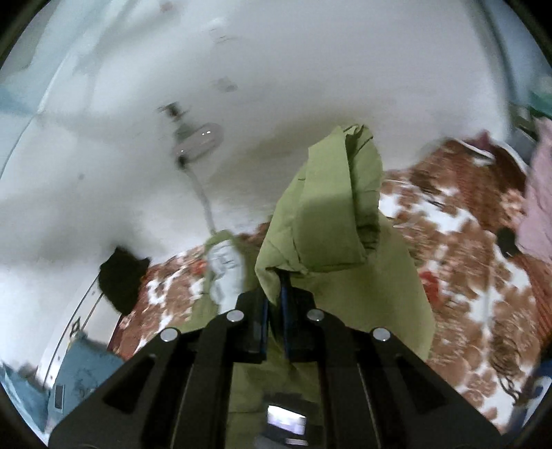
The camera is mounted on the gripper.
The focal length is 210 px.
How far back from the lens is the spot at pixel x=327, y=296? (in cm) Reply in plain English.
The camera is 11.5 cm from the spot at pixel x=327, y=296.
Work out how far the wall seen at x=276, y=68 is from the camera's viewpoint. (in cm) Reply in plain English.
46.3 cm or so.
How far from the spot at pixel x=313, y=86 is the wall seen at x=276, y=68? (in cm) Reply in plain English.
That's roughly 11.1 cm.
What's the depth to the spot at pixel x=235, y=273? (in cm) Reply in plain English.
68.2 cm from the camera.
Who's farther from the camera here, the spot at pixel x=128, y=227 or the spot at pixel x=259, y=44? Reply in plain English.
The spot at pixel x=128, y=227.
